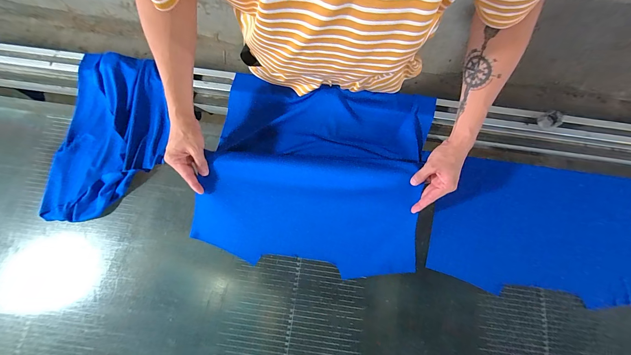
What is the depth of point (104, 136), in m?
0.587
